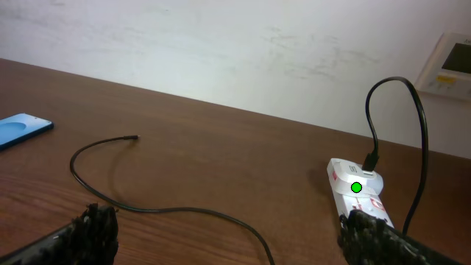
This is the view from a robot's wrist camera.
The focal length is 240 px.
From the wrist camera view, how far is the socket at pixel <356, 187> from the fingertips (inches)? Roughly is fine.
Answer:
Roughly 12 in.
